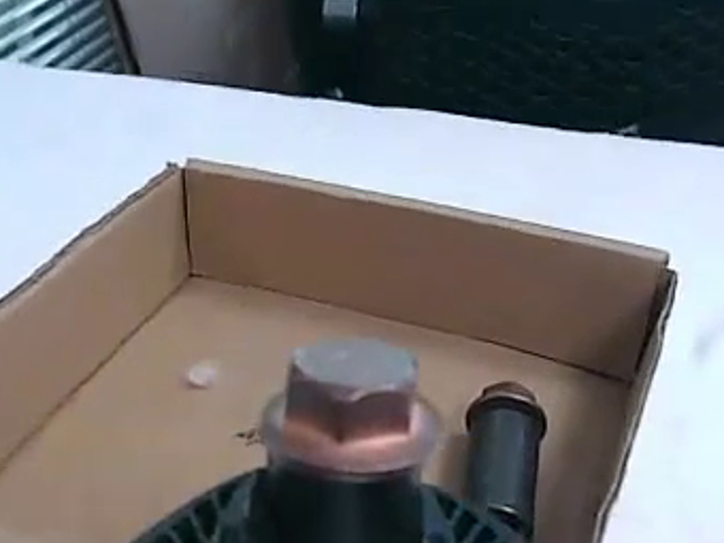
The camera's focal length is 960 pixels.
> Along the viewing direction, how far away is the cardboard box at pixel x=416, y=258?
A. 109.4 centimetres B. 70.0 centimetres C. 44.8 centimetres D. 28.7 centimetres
D. 28.7 centimetres
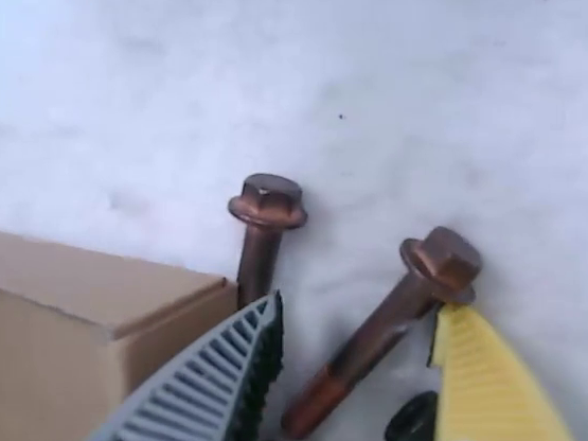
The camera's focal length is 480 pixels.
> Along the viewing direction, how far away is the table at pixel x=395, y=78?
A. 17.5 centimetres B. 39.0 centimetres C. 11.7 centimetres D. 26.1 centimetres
C. 11.7 centimetres
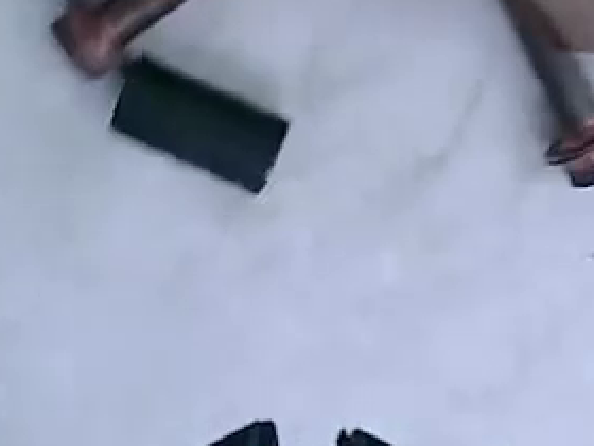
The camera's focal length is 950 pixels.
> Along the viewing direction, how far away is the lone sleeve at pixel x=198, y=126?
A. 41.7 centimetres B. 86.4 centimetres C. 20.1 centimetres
C. 20.1 centimetres
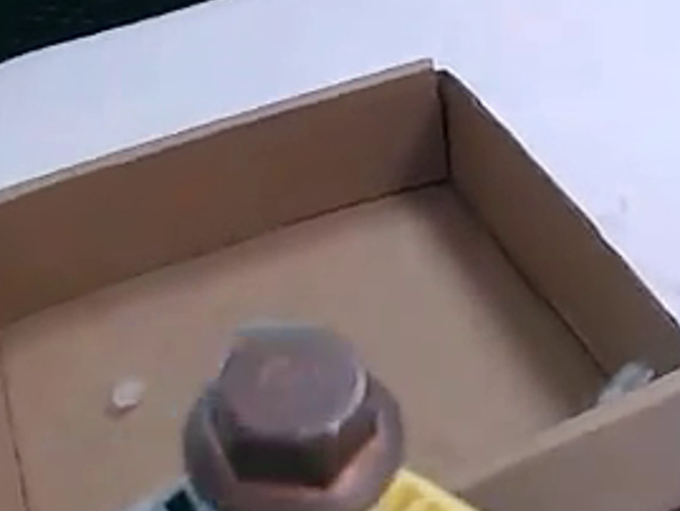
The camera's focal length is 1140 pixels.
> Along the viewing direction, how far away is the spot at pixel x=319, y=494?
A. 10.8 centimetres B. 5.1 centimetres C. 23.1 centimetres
A. 10.8 centimetres
